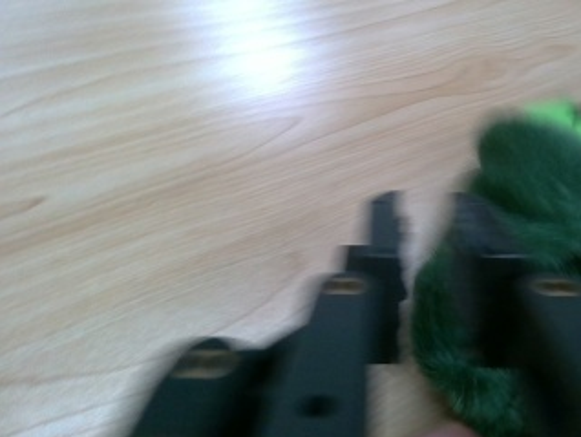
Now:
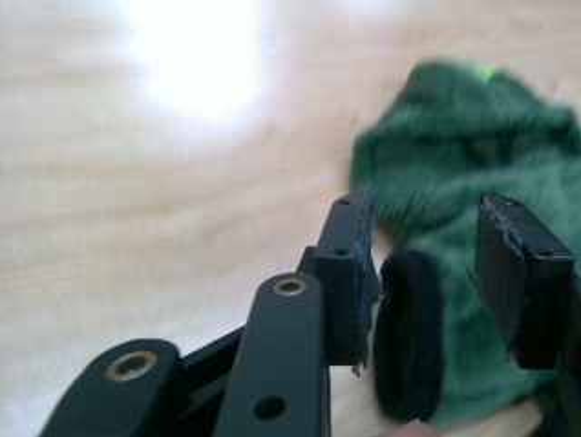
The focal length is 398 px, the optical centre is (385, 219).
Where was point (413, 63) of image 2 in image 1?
[477, 119]
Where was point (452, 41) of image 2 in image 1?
[525, 71]
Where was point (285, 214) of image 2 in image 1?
hidden
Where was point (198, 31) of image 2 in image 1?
[207, 136]
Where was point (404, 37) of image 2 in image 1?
[462, 81]
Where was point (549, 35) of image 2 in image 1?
out of view
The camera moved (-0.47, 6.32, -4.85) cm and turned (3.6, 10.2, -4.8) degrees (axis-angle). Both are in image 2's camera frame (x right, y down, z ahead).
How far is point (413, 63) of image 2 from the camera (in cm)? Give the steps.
Same point in image 1: (477, 119)
Lens distortion: small
Without the rotation = (477, 119) rotated by (-3.6, -10.2, 4.8) degrees = (411, 152)
Shift in y = 152 − 63 = 89 px
Pixels from centre = 152 − 219 = -67 px
Depth = (focal length × move down − pixels from centre × move ahead) ÷ shift = (398 × 6.32 − (-67) × (-4.85)) ÷ 89 = (2515.36 − 324.95) ÷ 89 = 2190.41 ÷ 89 = 24.6 cm
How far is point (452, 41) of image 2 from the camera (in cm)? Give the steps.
Same point in image 1: (525, 71)
Lens distortion: small
Without the rotation = (525, 71) rotated by (-3.6, -10.2, 4.8) degrees = (457, 113)
Shift in y = 113 − 41 = 72 px
Pixels from centre = 113 − 219 = -106 px
Depth = (focal length × move down − pixels from centre × move ahead) ÷ shift = (398 × 6.32 − (-106) × (-4.85)) ÷ 72 = (2515.36 − 514.1) ÷ 72 = 2001.26 ÷ 72 = 27.8 cm
